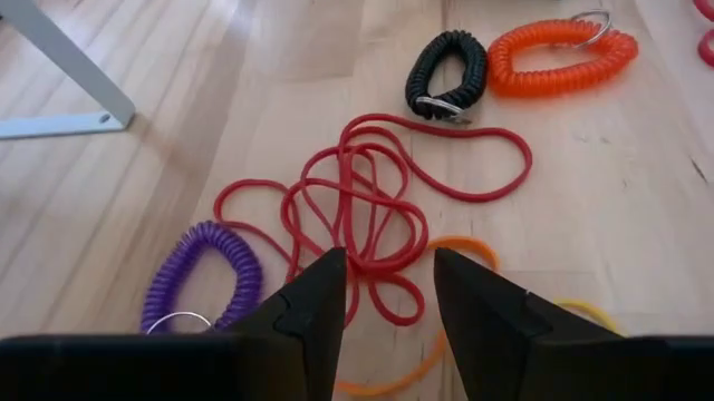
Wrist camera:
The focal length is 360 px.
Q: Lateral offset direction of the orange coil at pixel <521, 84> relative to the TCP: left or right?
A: right
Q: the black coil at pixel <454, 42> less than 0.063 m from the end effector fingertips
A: nope
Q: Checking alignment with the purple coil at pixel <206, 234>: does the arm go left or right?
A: left
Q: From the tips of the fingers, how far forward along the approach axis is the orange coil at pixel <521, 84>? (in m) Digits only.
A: 0.067
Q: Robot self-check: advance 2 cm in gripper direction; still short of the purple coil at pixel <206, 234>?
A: yep
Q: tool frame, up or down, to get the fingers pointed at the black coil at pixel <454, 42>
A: up
